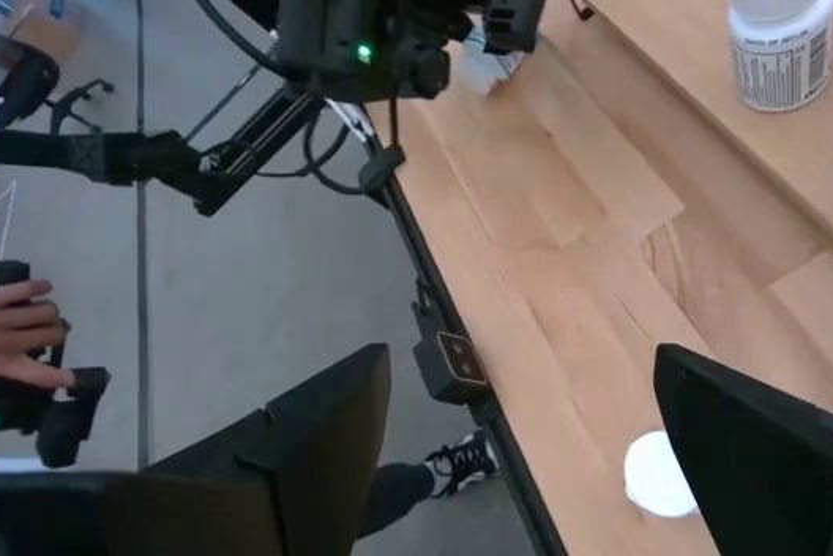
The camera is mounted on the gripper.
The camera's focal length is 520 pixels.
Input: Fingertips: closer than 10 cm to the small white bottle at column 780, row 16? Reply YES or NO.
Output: NO.
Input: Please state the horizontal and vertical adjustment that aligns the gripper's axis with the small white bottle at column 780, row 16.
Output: Right: 14.0 cm; up: 8.9 cm.
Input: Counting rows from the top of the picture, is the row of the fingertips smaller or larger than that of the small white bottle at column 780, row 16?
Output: Larger.
